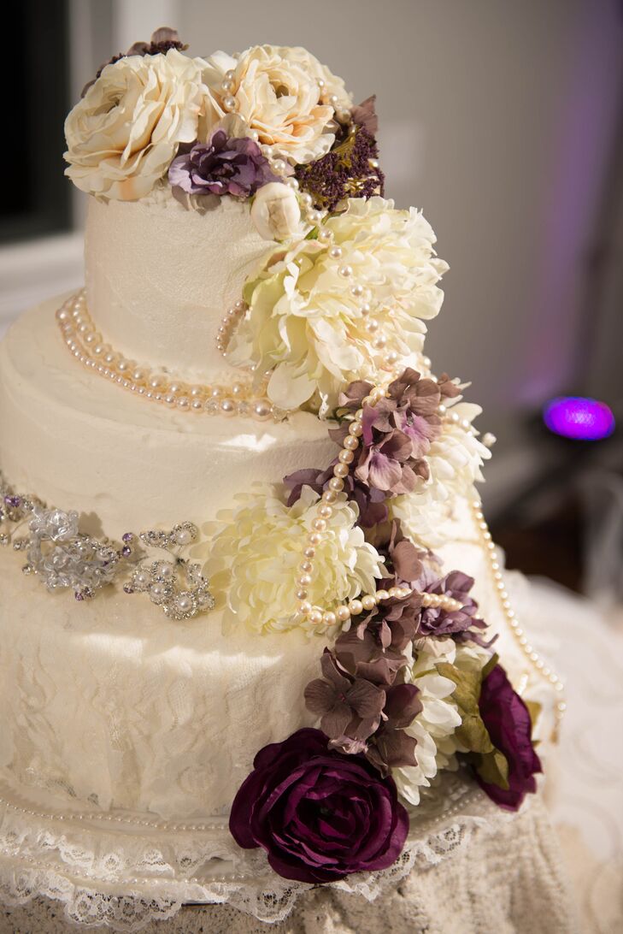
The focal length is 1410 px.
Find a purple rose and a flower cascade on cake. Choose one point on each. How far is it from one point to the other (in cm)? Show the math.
Purple rose: pixel (319, 812), depth ≈ 84.0 cm
Flower cascade on cake: pixel (320, 513), depth ≈ 83.0 cm
Gap across the image ≈ 17.8 cm
Depth gap = 84.0 − 83.0 = 1.0 cm
Straight-line distance = √(gap across the image² + depth gap²) = √(17.8² + 1.0²) = 17.8 cm
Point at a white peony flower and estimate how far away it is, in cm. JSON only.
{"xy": [341, 304], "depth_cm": 82.3}
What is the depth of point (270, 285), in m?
0.818
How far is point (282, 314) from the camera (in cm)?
81.3
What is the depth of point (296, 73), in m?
0.844
